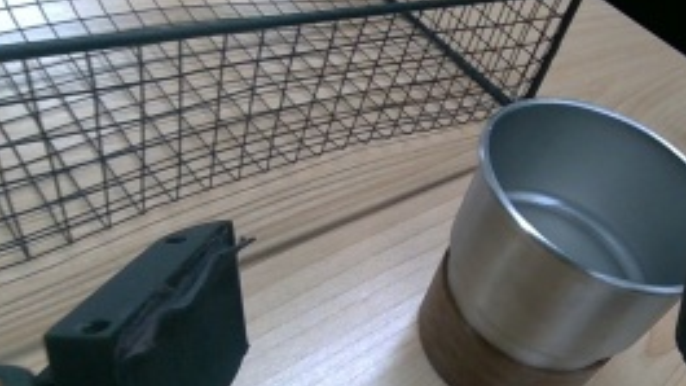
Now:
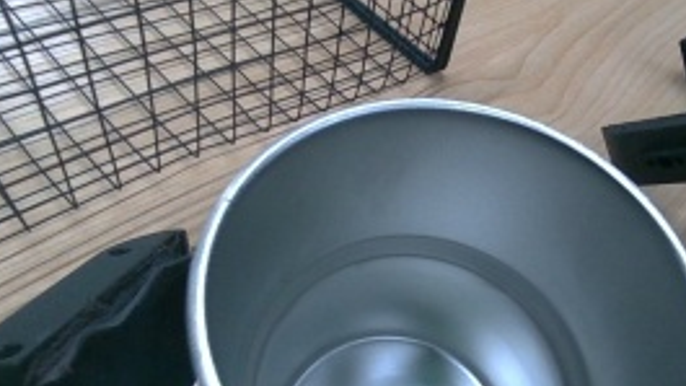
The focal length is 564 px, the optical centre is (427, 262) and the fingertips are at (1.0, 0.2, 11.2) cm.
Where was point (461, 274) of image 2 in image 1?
[566, 226]
